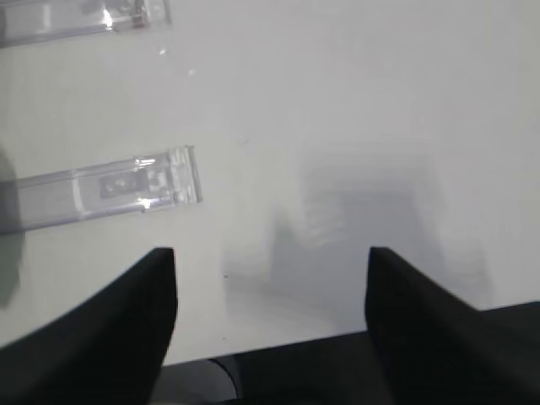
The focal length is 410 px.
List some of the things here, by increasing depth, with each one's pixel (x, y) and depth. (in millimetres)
1. clear plastic tray: [167, 179], 277 mm
2. clear plastic tray: [21, 21], 284 mm

